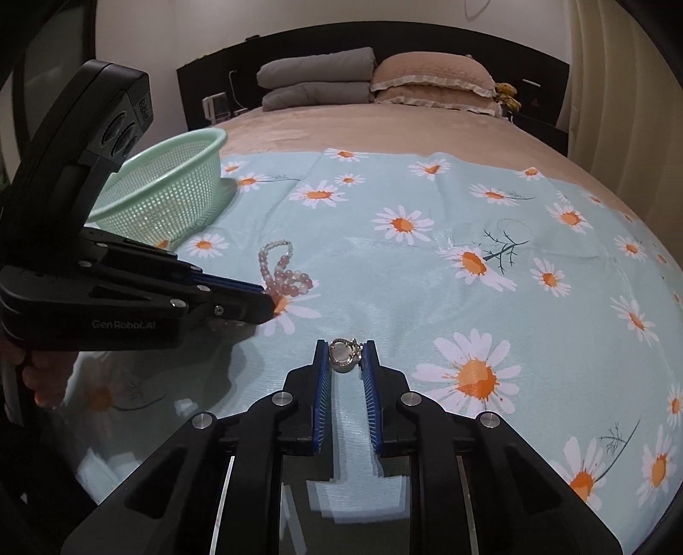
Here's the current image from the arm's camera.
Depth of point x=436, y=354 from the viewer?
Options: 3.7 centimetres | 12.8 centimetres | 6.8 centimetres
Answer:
12.8 centimetres
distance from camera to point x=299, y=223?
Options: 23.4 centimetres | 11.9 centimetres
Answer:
23.4 centimetres
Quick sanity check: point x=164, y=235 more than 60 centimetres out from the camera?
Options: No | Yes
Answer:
No
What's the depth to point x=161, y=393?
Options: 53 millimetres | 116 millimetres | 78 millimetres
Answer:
116 millimetres
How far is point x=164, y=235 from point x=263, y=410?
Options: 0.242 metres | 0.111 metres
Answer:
0.242 metres
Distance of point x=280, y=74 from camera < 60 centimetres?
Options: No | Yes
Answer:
No
